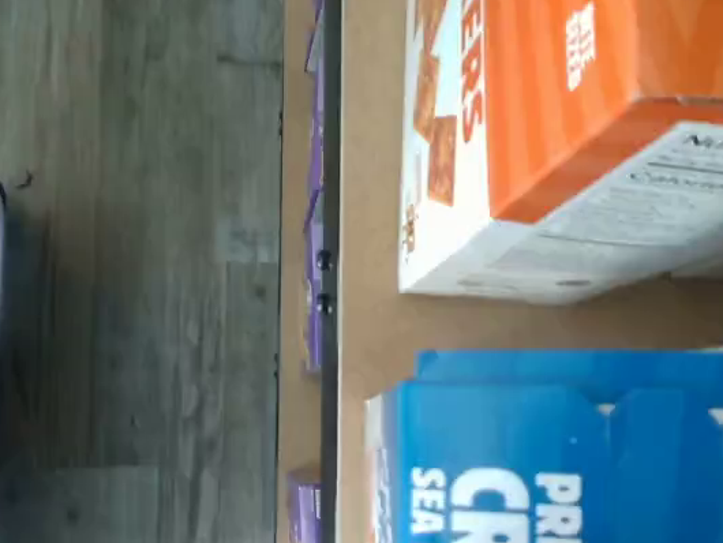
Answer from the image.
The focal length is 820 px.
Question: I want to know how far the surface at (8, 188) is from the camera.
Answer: 103.2 cm

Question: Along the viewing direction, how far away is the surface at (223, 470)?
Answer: 100.7 cm

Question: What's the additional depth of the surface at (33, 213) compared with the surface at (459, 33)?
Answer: 79.3 cm

